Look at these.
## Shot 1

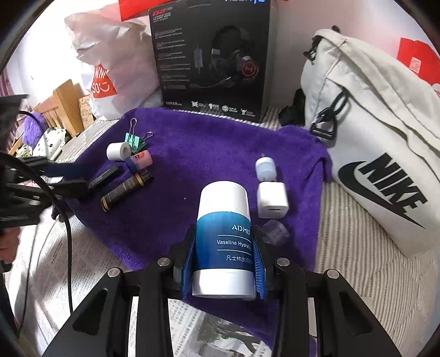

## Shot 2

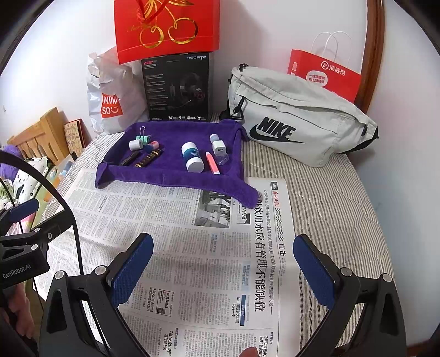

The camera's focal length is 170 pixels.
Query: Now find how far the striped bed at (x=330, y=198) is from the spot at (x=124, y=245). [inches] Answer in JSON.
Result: {"result_in": 17.0}
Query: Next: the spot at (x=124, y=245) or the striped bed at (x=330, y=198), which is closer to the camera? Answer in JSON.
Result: {"result": "spot at (x=124, y=245)"}
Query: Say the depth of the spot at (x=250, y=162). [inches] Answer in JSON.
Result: {"result_in": 15.7}
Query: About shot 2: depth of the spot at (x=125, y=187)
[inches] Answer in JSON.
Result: {"result_in": 13.1}
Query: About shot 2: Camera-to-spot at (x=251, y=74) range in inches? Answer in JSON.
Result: {"result_in": 13.9}
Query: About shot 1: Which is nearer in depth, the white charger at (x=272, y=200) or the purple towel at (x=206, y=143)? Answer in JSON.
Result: {"result": "white charger"}
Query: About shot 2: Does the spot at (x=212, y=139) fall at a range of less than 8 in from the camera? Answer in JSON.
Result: {"result": false}
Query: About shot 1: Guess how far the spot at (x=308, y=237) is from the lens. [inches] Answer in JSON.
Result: {"result_in": 5.0}
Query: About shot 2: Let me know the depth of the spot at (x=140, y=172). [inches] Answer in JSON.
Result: {"result_in": 12.6}
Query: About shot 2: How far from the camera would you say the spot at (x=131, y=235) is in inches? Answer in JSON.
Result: {"result_in": 10.1}
